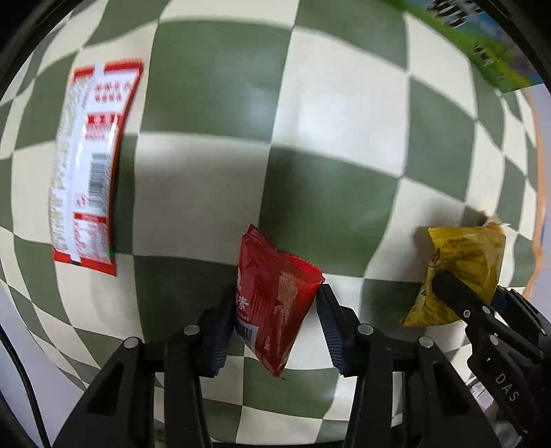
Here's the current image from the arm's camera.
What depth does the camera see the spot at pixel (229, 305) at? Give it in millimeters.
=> 94 millimeters
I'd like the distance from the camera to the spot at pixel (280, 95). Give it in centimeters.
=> 8.9 centimeters
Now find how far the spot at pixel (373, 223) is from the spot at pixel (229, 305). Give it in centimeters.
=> 9.0 centimeters
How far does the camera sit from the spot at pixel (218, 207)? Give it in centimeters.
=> 10.6 centimeters
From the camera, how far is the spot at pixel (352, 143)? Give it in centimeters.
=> 9.8 centimeters
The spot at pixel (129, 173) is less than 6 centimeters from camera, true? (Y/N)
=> N
